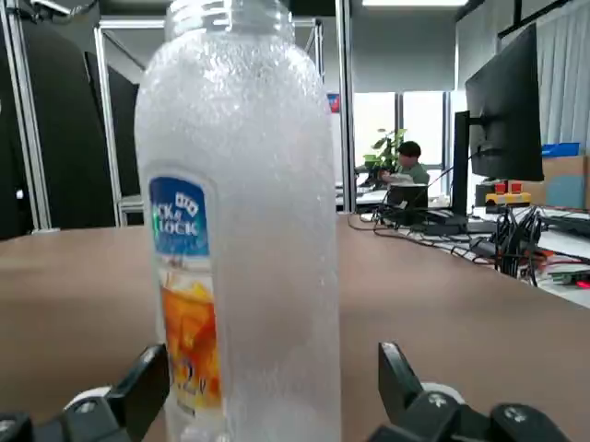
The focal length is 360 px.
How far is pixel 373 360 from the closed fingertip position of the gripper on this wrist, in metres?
0.199

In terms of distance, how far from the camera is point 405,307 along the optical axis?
17.61 inches

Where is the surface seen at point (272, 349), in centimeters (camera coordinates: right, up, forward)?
(-0.9, -4.6, 12.8)

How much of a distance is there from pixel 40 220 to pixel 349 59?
1251 mm

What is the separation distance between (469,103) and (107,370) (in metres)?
1.113

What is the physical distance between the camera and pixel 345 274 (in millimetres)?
595

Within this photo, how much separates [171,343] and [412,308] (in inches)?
14.57

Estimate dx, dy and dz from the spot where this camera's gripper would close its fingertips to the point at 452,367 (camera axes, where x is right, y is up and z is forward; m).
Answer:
(0.143, -0.071, 0.151)

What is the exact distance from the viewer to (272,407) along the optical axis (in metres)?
0.131

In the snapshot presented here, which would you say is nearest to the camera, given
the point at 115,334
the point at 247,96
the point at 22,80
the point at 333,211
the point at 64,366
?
the point at 247,96

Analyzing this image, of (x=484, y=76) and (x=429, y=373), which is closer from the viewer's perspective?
(x=429, y=373)

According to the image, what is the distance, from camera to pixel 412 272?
1.959ft

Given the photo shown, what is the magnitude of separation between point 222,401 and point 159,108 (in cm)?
10.4

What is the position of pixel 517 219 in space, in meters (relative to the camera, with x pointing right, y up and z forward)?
(0.402, 0.005, 0.643)

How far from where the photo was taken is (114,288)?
568mm

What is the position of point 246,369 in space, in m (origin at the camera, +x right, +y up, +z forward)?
(-0.018, -0.053, 0.127)

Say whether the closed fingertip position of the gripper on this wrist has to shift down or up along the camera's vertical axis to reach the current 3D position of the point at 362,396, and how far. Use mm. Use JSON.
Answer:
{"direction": "down", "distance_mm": 79}

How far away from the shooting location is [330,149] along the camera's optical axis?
0.438 ft

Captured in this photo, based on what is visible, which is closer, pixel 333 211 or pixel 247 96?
pixel 247 96

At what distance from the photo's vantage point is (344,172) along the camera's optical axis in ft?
4.634

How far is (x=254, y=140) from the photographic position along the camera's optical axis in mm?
116

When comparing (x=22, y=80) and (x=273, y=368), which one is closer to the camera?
(x=273, y=368)

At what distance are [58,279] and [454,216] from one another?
2.992ft

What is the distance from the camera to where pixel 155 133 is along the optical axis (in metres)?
0.117

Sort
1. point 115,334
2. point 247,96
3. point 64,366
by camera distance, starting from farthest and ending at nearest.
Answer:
point 115,334 → point 64,366 → point 247,96

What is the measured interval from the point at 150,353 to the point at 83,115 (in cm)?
258.6

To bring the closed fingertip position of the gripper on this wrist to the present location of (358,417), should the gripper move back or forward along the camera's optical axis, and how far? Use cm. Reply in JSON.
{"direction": "forward", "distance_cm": 9.4}
